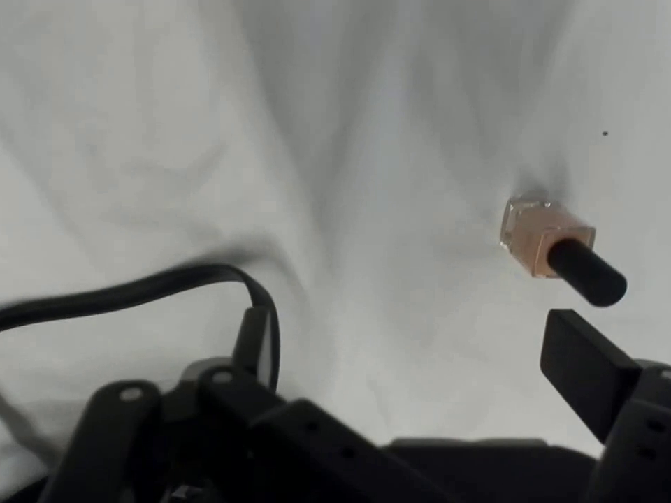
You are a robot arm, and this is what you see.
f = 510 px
**Question:** Could you tell me whether the black cylindrical cap near (x=578, y=266) would fit into a gap 2.9 cm wide?
a: Yes
b: No
**Answer:** a

**Question:** Depth estimate for the black cylindrical cap near (x=578, y=266), please.
a: 45.6 cm
b: 22.2 cm
**Answer:** b

**Question:** How much length does the black cylindrical cap near (x=578, y=266) have?
a: 6.6 cm
b: 3.8 cm
**Answer:** b

